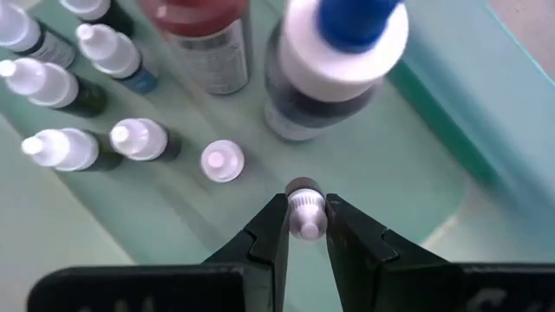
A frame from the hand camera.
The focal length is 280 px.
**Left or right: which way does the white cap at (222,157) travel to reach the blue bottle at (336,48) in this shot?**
right

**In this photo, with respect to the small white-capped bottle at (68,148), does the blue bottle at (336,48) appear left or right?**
right

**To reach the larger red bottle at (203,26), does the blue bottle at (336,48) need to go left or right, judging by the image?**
left

